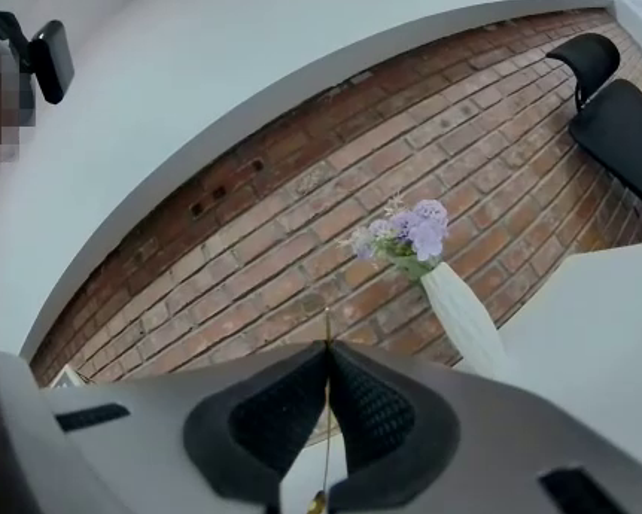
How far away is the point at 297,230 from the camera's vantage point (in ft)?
1.637

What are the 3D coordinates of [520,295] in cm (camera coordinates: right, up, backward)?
(44.5, -9.8, -40.6)

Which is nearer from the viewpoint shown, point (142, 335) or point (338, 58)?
point (338, 58)

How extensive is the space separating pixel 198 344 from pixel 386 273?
482mm

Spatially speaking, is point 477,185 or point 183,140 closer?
point 183,140

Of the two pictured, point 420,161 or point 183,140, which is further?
point 420,161

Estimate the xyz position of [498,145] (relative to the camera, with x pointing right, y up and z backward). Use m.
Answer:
(0.452, 0.274, -0.437)

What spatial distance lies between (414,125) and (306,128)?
0.277 m

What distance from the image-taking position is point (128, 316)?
22.12 inches

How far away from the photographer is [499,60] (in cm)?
44.4

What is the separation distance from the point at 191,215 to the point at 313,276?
0.367 meters

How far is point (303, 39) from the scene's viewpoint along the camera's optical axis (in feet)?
1.256

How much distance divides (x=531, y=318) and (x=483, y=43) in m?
0.853

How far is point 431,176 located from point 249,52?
20.82 inches

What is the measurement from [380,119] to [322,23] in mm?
291

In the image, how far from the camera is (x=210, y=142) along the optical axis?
44.0 centimetres

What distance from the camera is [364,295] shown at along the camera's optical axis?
46.4cm

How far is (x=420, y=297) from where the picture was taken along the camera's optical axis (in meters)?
0.444

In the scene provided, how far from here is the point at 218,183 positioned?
54.2cm

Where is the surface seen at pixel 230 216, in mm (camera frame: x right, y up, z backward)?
(-225, 96, -528)

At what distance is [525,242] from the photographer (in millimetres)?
412
